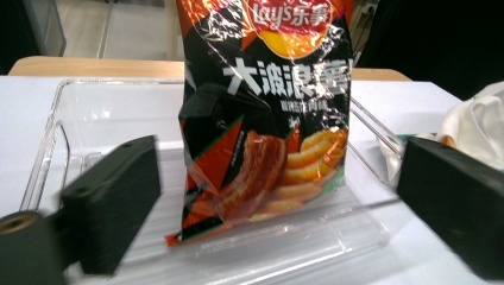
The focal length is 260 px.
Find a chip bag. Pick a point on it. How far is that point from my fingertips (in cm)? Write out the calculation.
Where the fingertips would meet: at (275, 157), depth: about 11.2 cm
Chip bag: at (263, 115), depth: about 15.8 cm
Ahead = object depth - fingertip depth = 15.8 - 11.2 = 4.6 cm
Right of the fingertips: about -0.3 cm
Down from the fingertips: about -2.3 cm
Total distance = sqrt(ahead^2 + right^2 + down^2) = sqrt(4.6^2 + (-0.3)^2 + (-2.3)^2) = 5.2 cm
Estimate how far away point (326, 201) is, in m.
0.26
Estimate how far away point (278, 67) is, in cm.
16.4
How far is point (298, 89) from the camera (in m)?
0.17
